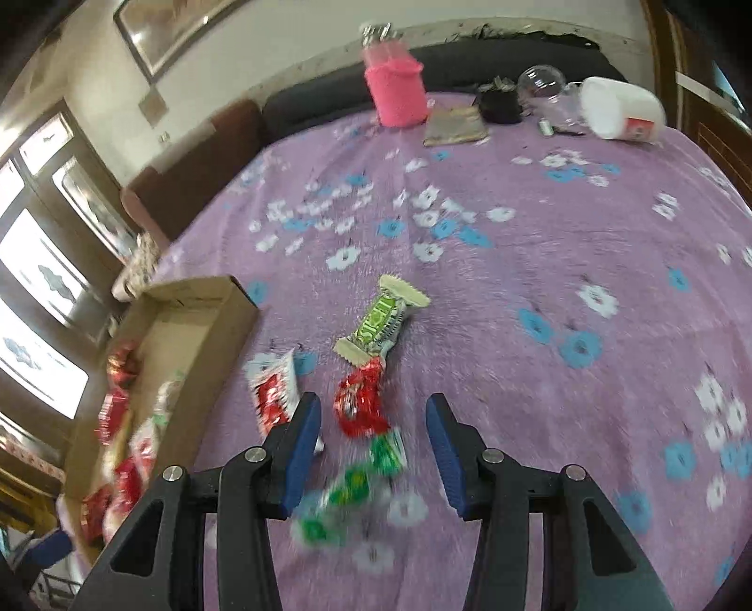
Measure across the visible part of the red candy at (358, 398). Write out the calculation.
True size ≈ 2.4 cm
Edges: (333, 401), (380, 396)
Size in the image = √((380 − 333)² + (401 − 396)²) = 47 px
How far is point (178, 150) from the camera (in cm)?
95.0
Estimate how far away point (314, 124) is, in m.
1.171
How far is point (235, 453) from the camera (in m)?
0.155
